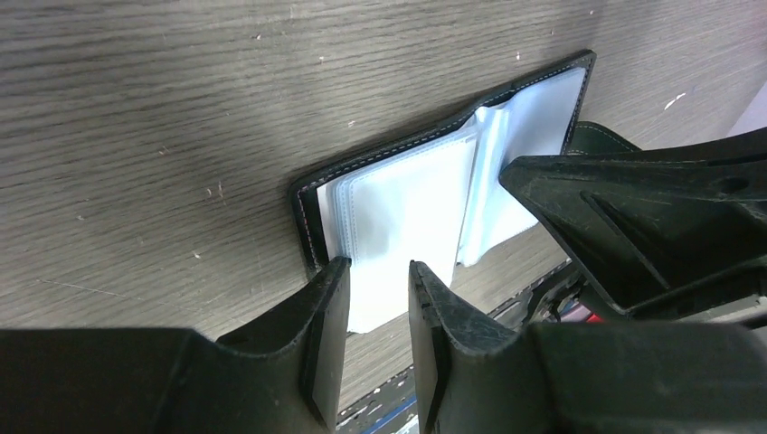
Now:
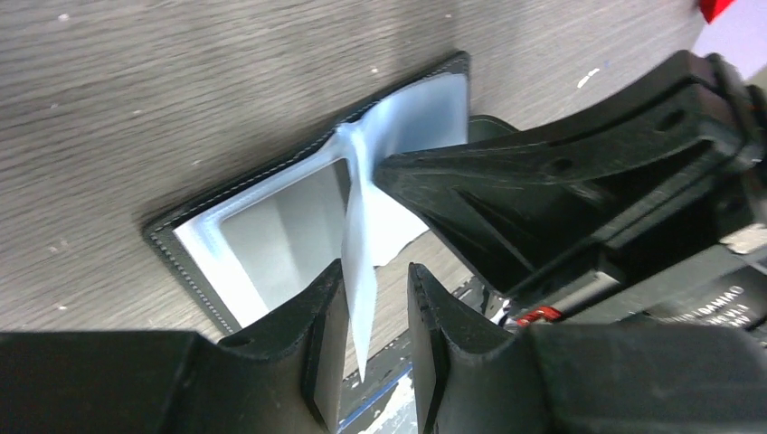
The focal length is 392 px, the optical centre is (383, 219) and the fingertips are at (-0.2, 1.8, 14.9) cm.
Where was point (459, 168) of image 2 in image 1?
[606, 176]
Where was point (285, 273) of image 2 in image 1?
[390, 254]
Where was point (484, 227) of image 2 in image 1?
[616, 238]
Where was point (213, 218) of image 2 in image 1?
[354, 183]
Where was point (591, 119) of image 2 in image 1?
[758, 143]
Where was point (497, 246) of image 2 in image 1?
[623, 259]
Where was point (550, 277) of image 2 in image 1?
[690, 296]
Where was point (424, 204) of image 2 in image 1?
[550, 209]
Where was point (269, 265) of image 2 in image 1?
[381, 245]
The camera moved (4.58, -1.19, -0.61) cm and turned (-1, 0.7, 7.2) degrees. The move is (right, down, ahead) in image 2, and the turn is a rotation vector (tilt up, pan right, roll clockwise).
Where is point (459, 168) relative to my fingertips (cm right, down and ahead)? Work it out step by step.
In image 1: (606, 176)
Lens distortion: small
Without the rotation = (606, 176) rotated by (1, -0.7, -7.2) degrees = (593, 142)
Shift in x = 593 - 459 = 134 px
Pixels from centre = 593 - 383 = 210 px
Depth = (focal length × move right - pixels from centre × move ahead) / shift = (392 × 4.58 - 210 × (-0.61)) / 134 = (1795.36 - (-128.1)) / 134 = 1923.46 / 134 = 14.4 cm
Right of the camera = (x - centre x) × depth / focal length = (459 - 383) × 14.4 / 392 = 2.8 cm
Down from the camera = (y - centre y) × depth / focal length = (168 - 219) × 14.4 / 392 = -1.9 cm
From the fingertips = (right, down, depth) - fingertips = (2.8, -1.9, 14.4) - (-0.2, 1.8, 14.9) = (3.0, -3.7, -0.5) cm
If I closed now, would that point be between the fingertips? no
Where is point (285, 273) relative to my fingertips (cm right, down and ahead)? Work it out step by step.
In image 1: (390, 254)
Lens distortion: small
Without the rotation = (390, 254) rotated by (1, -0.7, -7.2) degrees = (389, 246)
Shift in x = 389 - 285 = 104 px
Pixels from centre = 389 - 383 = 6 px
Depth = (focal length × move right - pixels from centre × move ahead) / shift = (392 × 4.58 - 6 × (-0.61)) / 104 = (1795.36 - (-3.66)) / 104 = 1799.02 / 104 = 17.3 cm
Right of the camera = (x - centre x) × depth / focal length = (285 - 383) × 17.3 / 392 = -4.3 cm
Down from the camera = (y - centre y) × depth / focal length = (273 - 219) × 17.3 / 392 = 2.4 cm
From the fingertips = (right, down, depth) - fingertips = (-4.3, 2.4, 17.3) - (-0.2, 1.8, 14.9) = (-4.1, 0.6, 2.4) cm
If I closed now, would that point be between the fingertips? no
